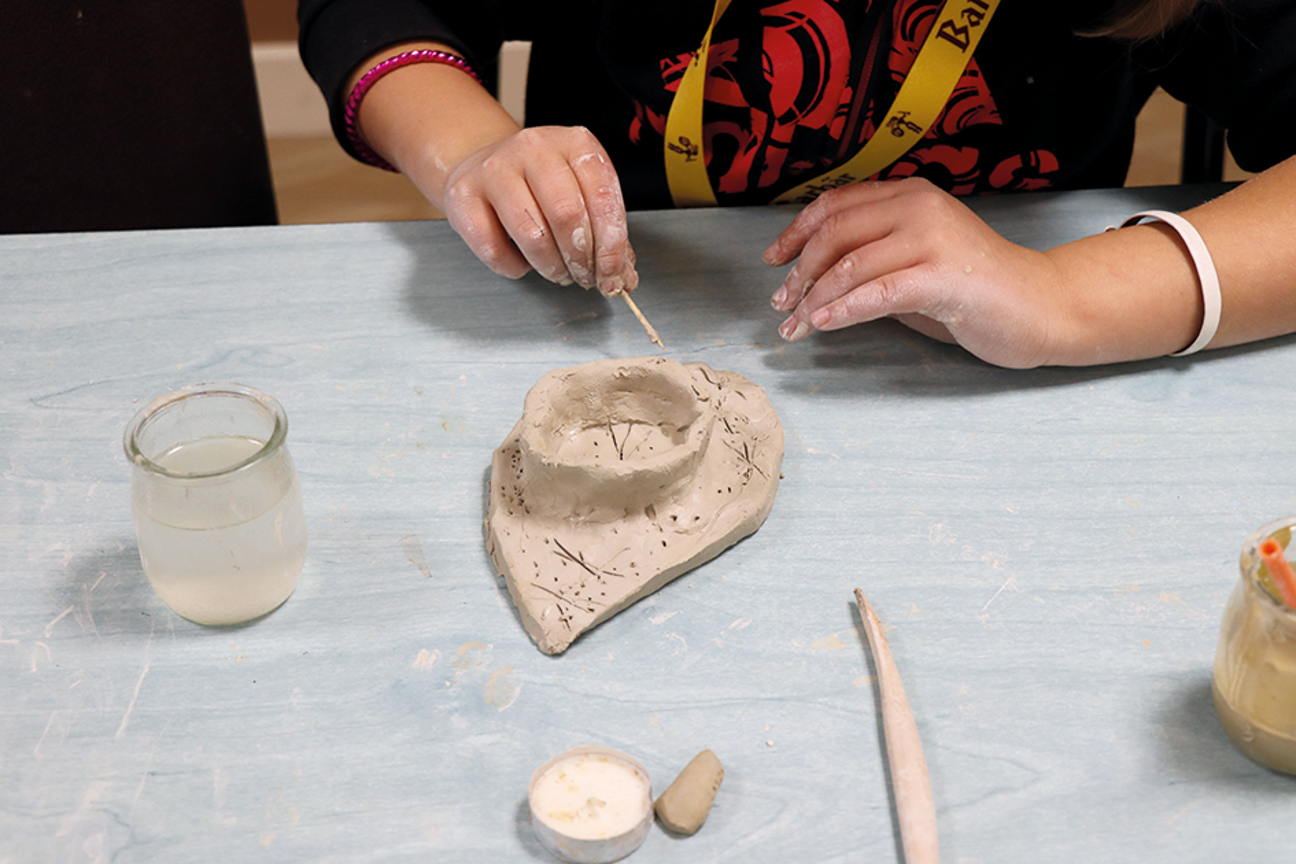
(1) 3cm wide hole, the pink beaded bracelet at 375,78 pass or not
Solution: no
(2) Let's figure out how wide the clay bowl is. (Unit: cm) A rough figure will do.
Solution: 7
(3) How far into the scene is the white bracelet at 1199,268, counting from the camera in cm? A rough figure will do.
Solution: 55
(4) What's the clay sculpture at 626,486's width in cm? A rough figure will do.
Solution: 11
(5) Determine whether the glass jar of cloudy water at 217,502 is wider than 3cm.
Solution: yes
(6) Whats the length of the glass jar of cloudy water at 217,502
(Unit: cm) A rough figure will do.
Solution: 8
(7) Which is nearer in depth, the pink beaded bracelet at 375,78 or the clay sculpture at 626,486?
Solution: clay sculpture
